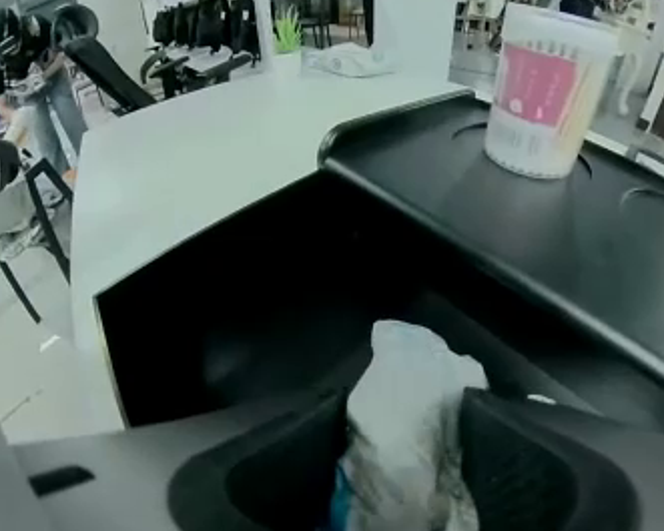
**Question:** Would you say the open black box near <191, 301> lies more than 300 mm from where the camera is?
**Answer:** no

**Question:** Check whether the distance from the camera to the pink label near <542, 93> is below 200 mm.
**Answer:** yes

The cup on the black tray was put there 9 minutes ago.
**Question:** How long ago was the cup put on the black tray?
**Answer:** It was put there 9 minutes ago.

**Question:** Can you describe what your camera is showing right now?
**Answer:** My gripper is holding a crumpled, whitish item over an open black bin set in a pale counter, with a cup on a black tray beside it and a room with chairs and other furnishings behind.

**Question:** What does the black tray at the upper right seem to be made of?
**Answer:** It seems to be made of plastic.

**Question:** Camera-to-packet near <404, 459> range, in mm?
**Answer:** ~88 mm

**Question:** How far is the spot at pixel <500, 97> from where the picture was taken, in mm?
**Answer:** ~118 mm

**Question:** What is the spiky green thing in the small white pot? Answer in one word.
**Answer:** Plant

